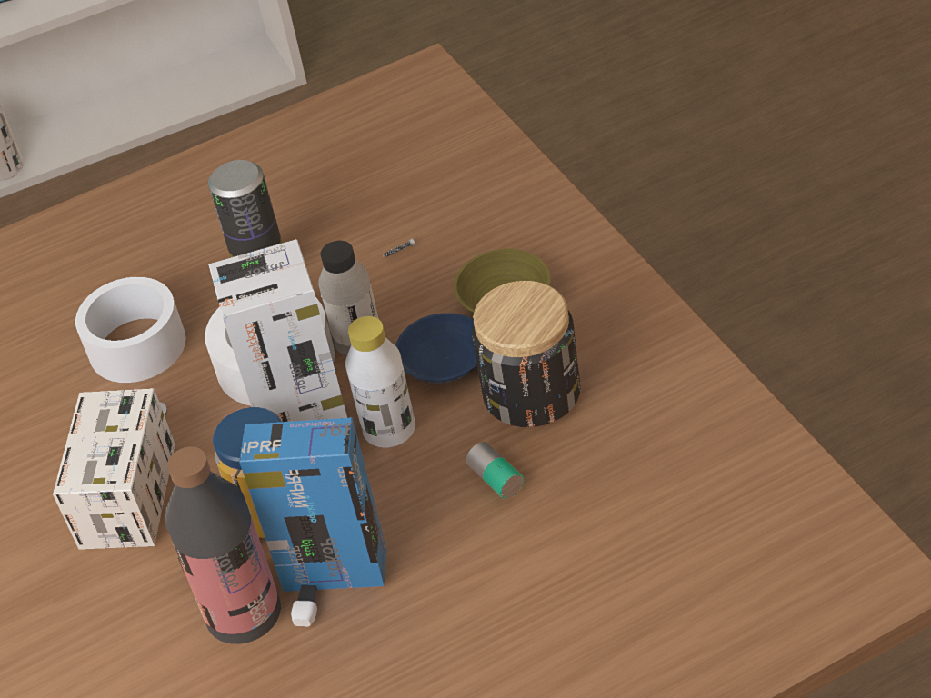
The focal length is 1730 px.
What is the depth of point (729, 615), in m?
1.383
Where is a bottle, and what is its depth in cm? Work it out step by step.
Pixel: (378, 384)
Opposite edges: (351, 388), (404, 375)
Size in pixels = √((404 − 351)² + (388 − 375)²) = 55 px
True size ≈ 4.7 cm
Depth = focal length × true size ÷ size in pixels = 1730 × 4.7 ÷ 55 = 147.8 cm
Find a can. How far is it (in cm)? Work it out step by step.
Pixel: (244, 207)
Opposite edges: (217, 213), (269, 198)
Size in pixels = √((269 − 217)² + (213 − 198)²) = 54 px
True size ≈ 5.1 cm
Depth = focal length × true size ÷ size in pixels = 1730 × 5.1 ÷ 54 = 163.4 cm
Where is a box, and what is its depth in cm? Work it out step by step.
Pixel: (315, 503)
Opposite edges: (259, 519), (371, 490)
Size in pixels = √((371 − 259)² + (519 − 490)²) = 116 px
True size ≈ 9.3 cm
Depth = focal length × true size ÷ size in pixels = 1730 × 9.3 ÷ 116 = 138.7 cm
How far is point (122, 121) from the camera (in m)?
3.276
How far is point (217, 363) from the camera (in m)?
1.588
